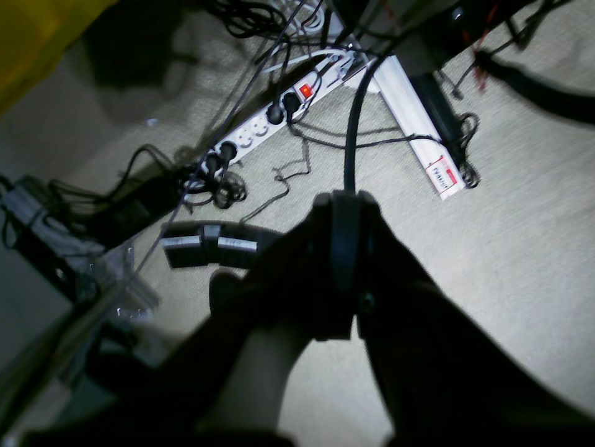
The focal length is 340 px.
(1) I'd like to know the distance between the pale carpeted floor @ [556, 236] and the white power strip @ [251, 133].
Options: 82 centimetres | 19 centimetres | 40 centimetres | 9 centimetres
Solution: 82 centimetres
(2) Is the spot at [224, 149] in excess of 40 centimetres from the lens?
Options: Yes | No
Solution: Yes
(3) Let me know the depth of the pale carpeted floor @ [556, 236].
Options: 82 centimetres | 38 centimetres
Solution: 82 centimetres
